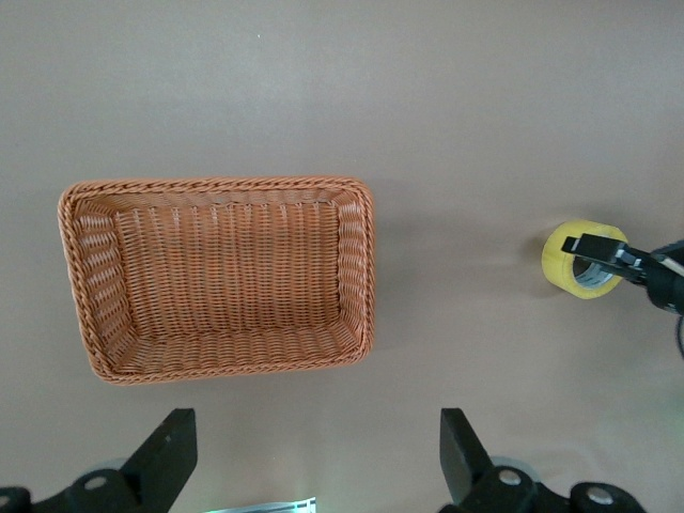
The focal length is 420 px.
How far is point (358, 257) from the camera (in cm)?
51.3
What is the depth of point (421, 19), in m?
0.50
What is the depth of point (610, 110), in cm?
57.3
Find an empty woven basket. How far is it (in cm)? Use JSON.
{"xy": [215, 280], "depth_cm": 53.8}
